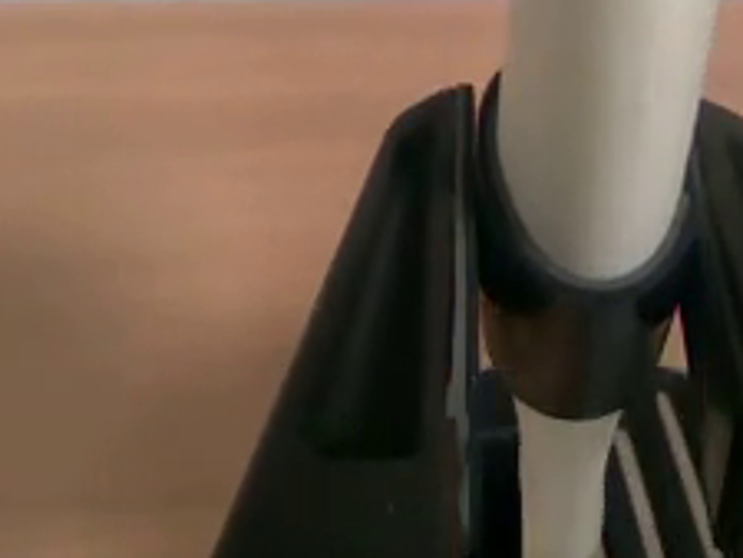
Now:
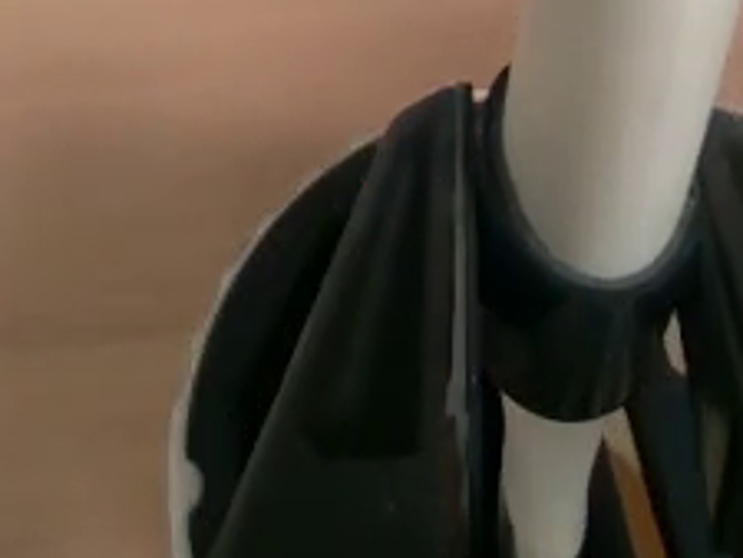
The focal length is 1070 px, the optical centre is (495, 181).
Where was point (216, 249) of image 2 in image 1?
[240, 425]
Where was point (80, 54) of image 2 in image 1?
[123, 241]
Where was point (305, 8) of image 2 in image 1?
[321, 206]
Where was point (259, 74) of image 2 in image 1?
[280, 266]
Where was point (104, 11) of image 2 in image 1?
[144, 202]
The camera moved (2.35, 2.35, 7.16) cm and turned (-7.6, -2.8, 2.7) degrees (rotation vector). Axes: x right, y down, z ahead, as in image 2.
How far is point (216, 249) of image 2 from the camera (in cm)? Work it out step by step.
Match in image 1: (240, 425)
Lens distortion: small
Corrected for the turn = (240, 425) rotated by (7.6, 2.8, -2.7) degrees = (308, 288)
Disparity in x = 308 - 216 = 92 px
Pixels from centre = 308 - 495 = -187 px
Depth = (focal length * move right - pixels from centre * move ahead) / disparity = (1070 * 2.35 - (-187) * 7.16) / 92 = (2514.5 - (-1338.92)) / 92 = 3853.42 / 92 = 41.9 cm
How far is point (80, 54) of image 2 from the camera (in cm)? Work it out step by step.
Match in image 1: (123, 241)
Lens distortion: small
Corrected for the turn = (123, 241) rotated by (7.6, 2.8, -2.7) degrees = (180, 115)
Disparity in x = 180 - 80 = 100 px
Pixels from centre = 180 - 495 = -315 px
Depth = (focal length * move right - pixels from centre * move ahead) / disparity = (1070 * 2.35 - (-315) * 7.16) / 100 = (2514.5 - (-2255.4)) / 100 = 4769.9 / 100 = 47.7 cm
